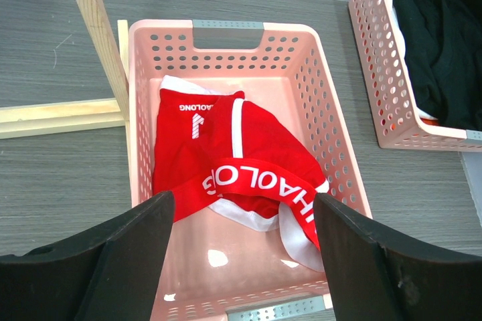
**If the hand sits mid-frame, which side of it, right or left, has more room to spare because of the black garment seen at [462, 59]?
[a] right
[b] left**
b

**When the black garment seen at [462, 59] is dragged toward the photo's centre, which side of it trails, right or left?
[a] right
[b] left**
a

